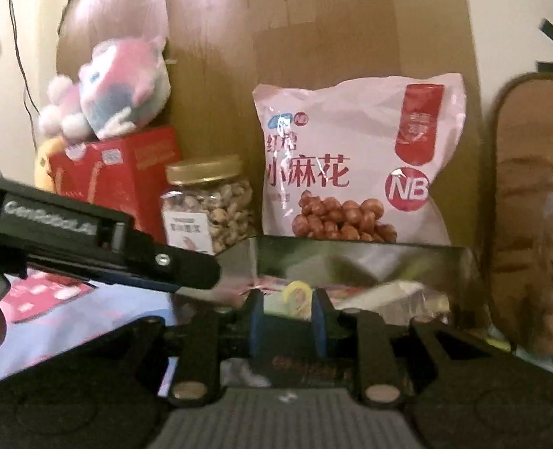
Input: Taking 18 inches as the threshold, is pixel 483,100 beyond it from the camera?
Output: No
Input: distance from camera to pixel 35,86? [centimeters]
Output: 58.6 centimeters
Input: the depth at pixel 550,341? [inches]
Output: 6.7 inches
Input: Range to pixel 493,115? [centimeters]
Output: 27.8 centimeters
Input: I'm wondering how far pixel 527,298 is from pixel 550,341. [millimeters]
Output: 58 millimeters
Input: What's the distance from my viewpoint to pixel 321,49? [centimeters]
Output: 33.5 centimeters
